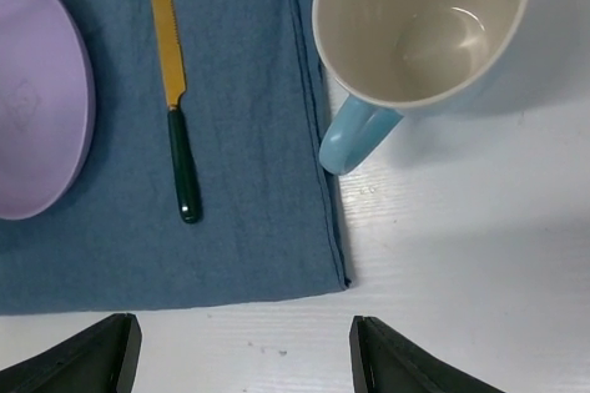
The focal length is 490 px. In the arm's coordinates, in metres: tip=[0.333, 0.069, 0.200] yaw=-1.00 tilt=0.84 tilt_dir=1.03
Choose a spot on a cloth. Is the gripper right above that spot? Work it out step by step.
Cloth: pixel (114, 247)
Where the gripper would land: (384, 258)
Error right in the image ~ -0.217 m
Error up in the image ~ -0.002 m
Image right, in the arm's axes = (cos(yaw), sin(yaw)) = (cos(-1.00), sin(-1.00)) = (0.540, -0.841)
Image up, in the arm's axes = (-sin(yaw), cos(yaw)) = (0.841, 0.540)
Move = error right * image right + error up * image up = -0.217 * (0.540, -0.841) + (-0.002) * (0.841, 0.540) = (-0.119, 0.181) m
Goal = tip + move = (0.333, 0.069) + (-0.119, 0.181) = (0.214, 0.250) m
Distance to move = sqrt((-0.119)**2 + 0.181**2) = 0.217 m
Lined up (within 0.02 m)? 0.217 >= 0.02, so no
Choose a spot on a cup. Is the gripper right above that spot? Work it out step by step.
Cup: pixel (409, 36)
Where the gripper would land: (384, 258)
Error right in the image ~ 0.014 m
Error up in the image ~ 0.128 m
Image right, in the arm's axes = (cos(yaw), sin(yaw)) = (cos(-1.00), sin(-1.00)) = (0.540, -0.841)
Image up, in the arm's axes = (-sin(yaw), cos(yaw)) = (0.841, 0.540)
Move = error right * image right + error up * image up = 0.014 * (0.540, -0.841) + 0.128 * (0.841, 0.540) = (0.115, 0.057) m
Goal = tip + move = (0.333, 0.069) + (0.115, 0.057) = (0.448, 0.126) m
Distance to move = sqrt(0.115**2 + 0.057**2) = 0.128 m
Lined up (within 0.02 m)? 0.128 >= 0.02, so no
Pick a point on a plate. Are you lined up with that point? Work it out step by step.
Plate: pixel (8, 72)
Where the gripper would land: (384, 258)
Error right in the image ~ -0.322 m
Error up in the image ~ 0.145 m
Image right, in the arm's axes = (cos(yaw), sin(yaw)) = (cos(-1.00), sin(-1.00)) = (0.540, -0.841)
Image up, in the arm's axes = (-sin(yaw), cos(yaw)) = (0.841, 0.540)
Move = error right * image right + error up * image up = -0.322 * (0.540, -0.841) + 0.145 * (0.841, 0.540) = (-0.052, 0.349) m
Goal = tip + move = (0.333, 0.069) + (-0.052, 0.349) = (0.281, 0.418) m
Distance to move = sqrt((-0.052)**2 + 0.349**2) = 0.353 m
Lined up (within 0.02 m)? 0.353 >= 0.02, so no
